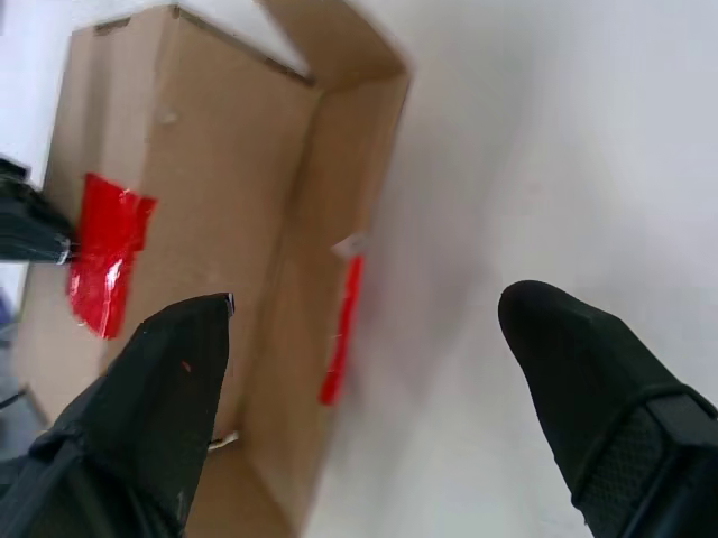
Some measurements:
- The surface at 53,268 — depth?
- Looks like 170 mm.
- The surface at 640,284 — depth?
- Looks like 111 mm.
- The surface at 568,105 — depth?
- Looks like 127 mm.
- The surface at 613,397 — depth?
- Looks like 63 mm.
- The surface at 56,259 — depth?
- Looks like 149 mm.
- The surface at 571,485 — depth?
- Looks like 72 mm.
